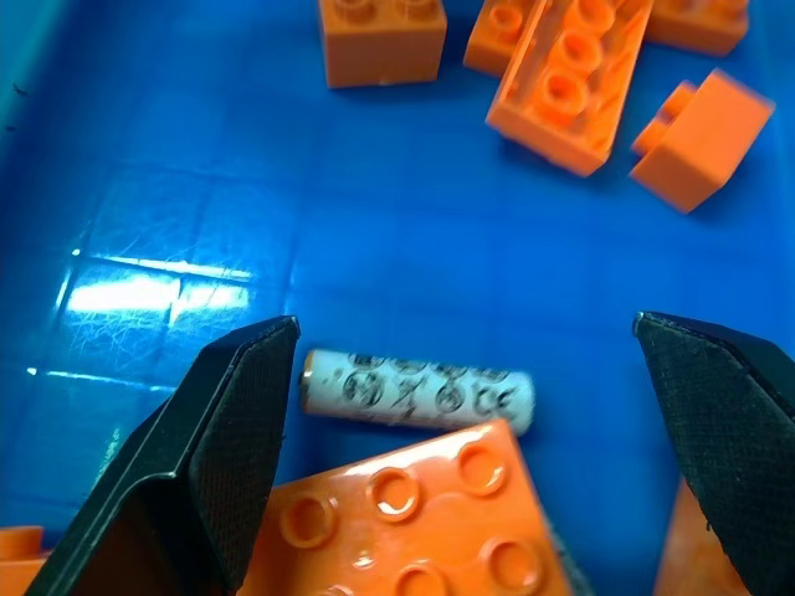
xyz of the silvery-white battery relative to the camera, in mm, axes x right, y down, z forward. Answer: (-10, 18, 98)
